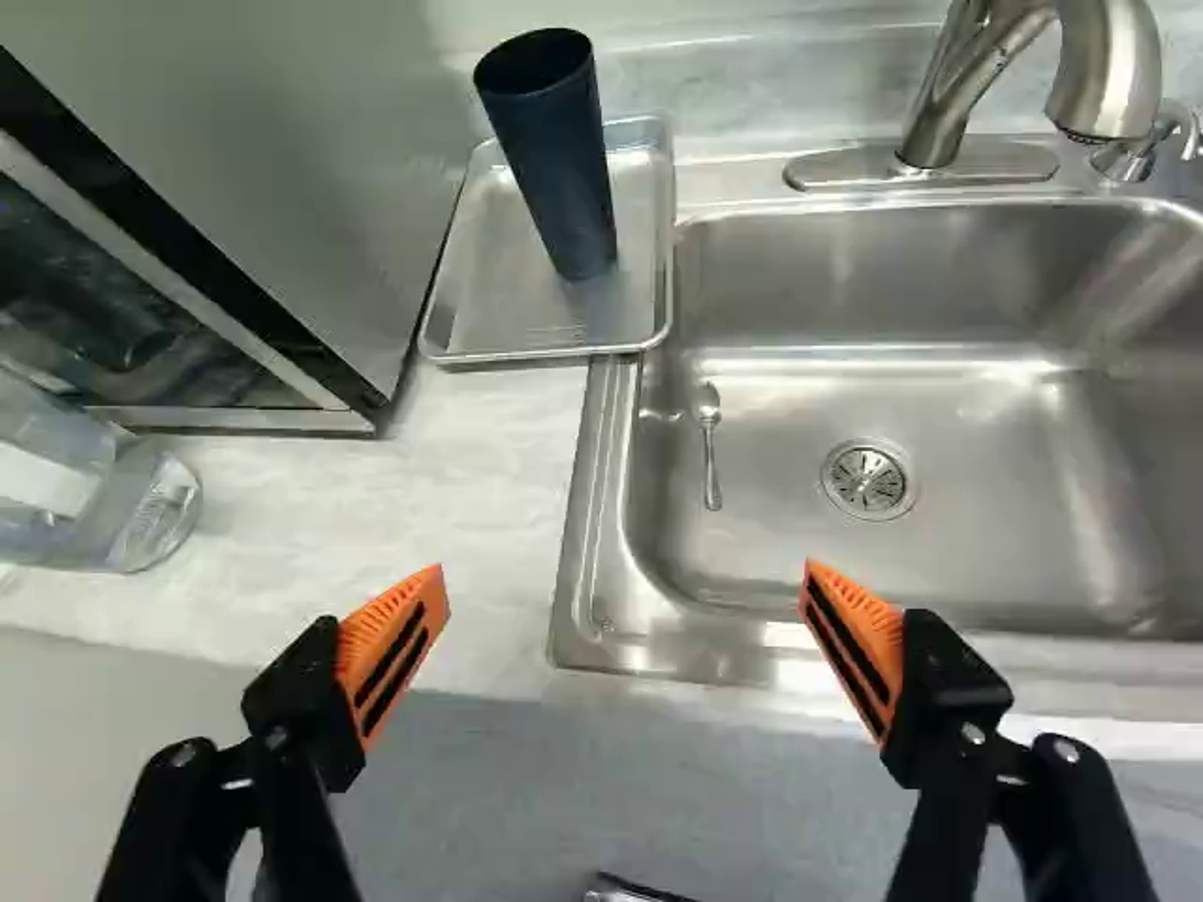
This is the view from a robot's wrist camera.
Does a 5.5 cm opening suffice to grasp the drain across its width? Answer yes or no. No.
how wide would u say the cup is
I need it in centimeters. 7.7
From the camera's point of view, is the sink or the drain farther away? drain
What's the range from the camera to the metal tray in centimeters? 42.2
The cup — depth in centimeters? 34.4
